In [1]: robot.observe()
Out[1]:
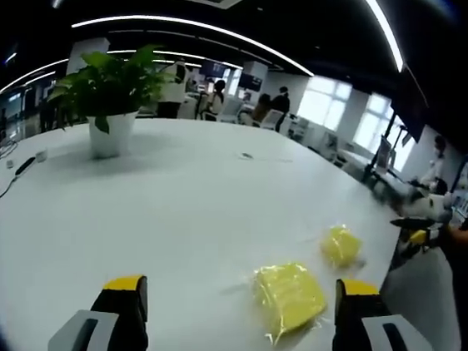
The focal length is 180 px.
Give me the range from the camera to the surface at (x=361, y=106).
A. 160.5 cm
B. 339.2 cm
B.
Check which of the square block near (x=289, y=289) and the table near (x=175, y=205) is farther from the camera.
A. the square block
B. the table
B.
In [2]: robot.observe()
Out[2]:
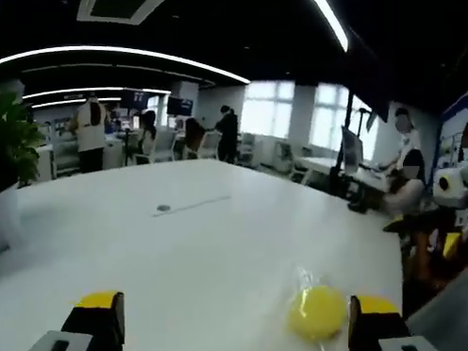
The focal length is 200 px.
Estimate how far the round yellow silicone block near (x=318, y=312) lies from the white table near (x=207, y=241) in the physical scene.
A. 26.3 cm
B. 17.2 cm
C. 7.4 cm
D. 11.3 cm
A.
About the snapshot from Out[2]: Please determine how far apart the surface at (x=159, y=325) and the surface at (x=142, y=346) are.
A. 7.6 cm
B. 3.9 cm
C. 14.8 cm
B.
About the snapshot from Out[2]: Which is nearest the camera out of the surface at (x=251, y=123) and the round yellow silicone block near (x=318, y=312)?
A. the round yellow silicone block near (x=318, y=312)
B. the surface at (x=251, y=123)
A.
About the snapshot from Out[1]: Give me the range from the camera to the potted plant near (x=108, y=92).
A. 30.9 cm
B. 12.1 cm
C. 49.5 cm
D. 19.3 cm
A.
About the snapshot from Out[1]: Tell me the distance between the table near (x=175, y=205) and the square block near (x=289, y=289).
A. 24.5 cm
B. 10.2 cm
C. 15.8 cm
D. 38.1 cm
A.
